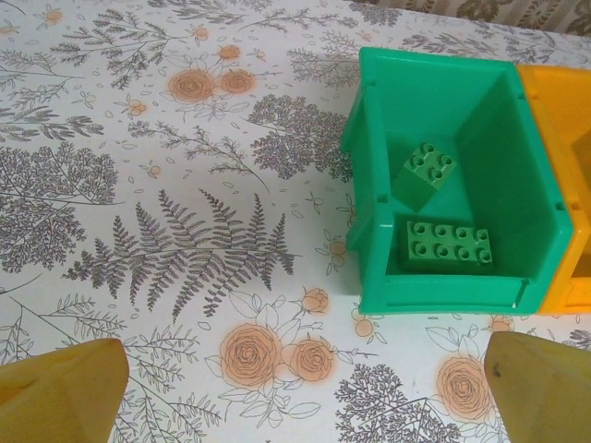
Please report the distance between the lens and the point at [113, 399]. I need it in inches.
Approximately 3.5 inches.
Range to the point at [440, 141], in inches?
12.8 inches from the camera.
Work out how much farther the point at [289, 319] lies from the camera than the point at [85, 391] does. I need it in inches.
Roughly 6.7 inches.
